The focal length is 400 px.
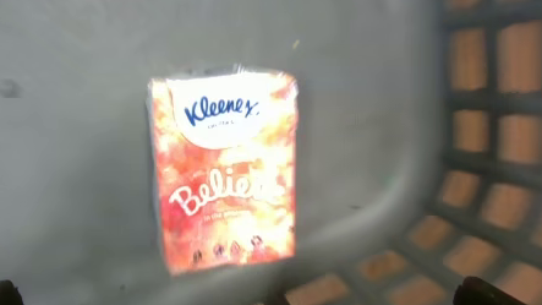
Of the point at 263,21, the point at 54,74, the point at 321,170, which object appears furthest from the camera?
the point at 321,170

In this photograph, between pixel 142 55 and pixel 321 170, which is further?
pixel 321 170

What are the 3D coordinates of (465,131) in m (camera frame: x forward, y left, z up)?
(0.180, -0.085, 0.009)

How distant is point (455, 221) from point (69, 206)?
0.544 ft

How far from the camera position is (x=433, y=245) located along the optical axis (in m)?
0.179

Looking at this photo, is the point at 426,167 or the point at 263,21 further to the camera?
the point at 426,167

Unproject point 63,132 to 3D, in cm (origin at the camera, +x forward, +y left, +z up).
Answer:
(15.0, 8.1, 0.8)

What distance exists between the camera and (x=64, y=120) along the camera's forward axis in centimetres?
14.9

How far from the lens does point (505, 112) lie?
16.1 centimetres

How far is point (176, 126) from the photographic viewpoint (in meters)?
0.147

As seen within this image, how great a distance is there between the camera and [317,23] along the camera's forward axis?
175mm

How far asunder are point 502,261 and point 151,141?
0.483ft

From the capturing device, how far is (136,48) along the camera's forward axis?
153mm

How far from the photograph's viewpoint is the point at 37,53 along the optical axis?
141mm

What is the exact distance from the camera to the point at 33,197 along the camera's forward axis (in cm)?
15.0

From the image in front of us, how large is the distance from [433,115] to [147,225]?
14.0cm

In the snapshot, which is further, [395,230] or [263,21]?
[395,230]

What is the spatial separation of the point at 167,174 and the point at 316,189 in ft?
0.238

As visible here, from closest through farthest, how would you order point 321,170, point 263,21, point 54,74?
point 54,74 → point 263,21 → point 321,170

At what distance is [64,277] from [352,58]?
157 millimetres

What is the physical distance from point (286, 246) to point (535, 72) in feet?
0.379

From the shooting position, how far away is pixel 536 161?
0.503 ft

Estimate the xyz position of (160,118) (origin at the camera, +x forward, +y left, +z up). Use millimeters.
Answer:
(146, 41, 13)
